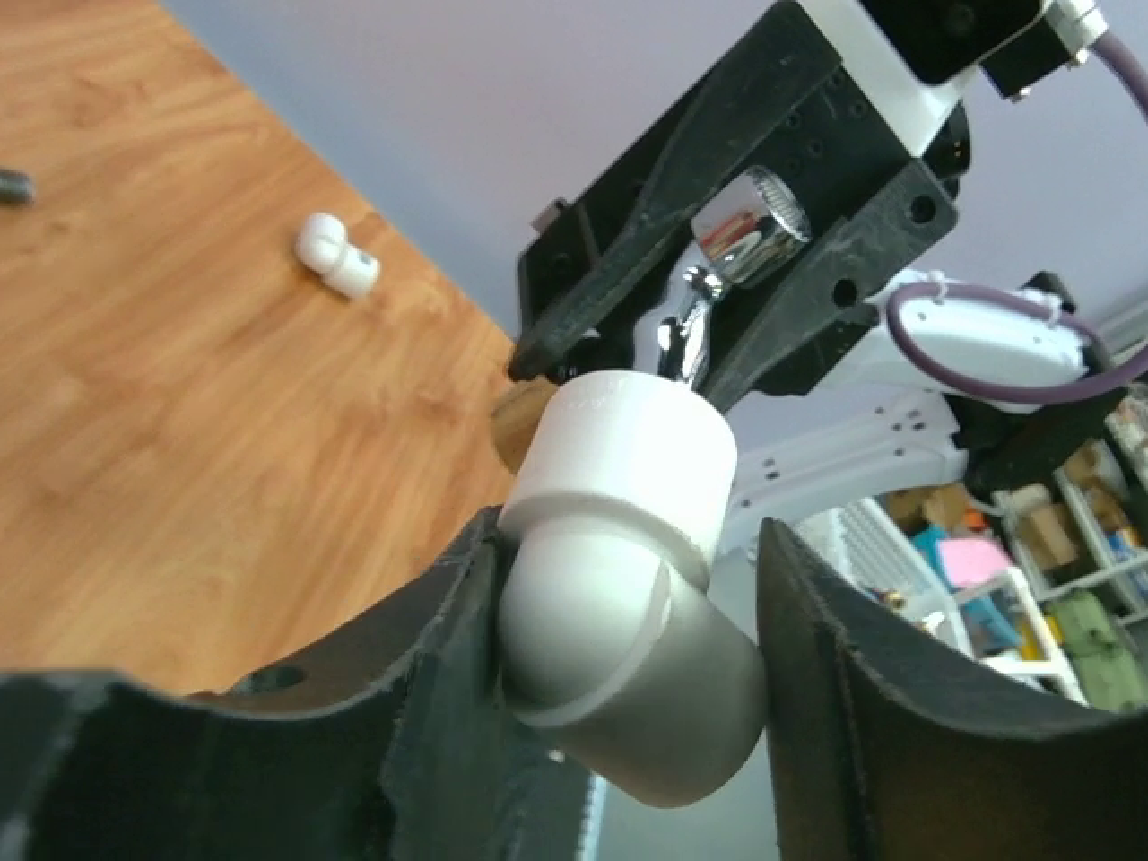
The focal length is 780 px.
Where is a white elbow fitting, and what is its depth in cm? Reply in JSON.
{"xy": [632, 668], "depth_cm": 11.2}
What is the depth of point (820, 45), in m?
0.20
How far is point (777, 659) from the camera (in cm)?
11.8
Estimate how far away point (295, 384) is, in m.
0.54
